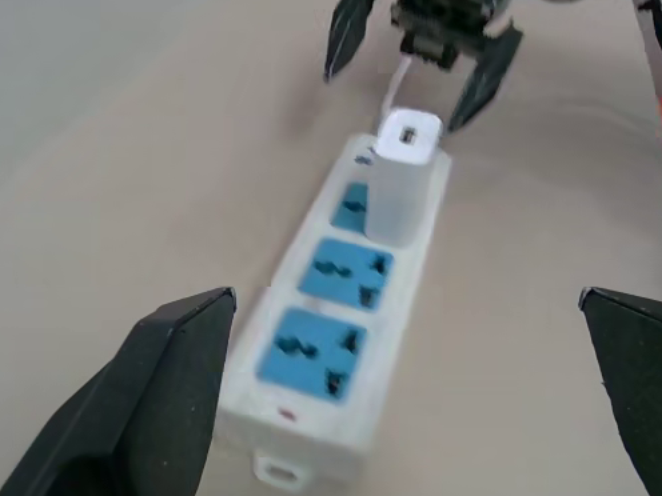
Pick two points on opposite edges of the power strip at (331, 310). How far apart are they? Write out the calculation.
Real span ≈ 5.7 cm
Edge pixels: (267, 292), (404, 332)
Span in pixels = √((404 - 267)² + (332 - 292)²) = 143 px
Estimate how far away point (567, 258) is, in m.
0.274
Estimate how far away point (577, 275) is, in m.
0.266
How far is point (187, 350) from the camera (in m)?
0.079
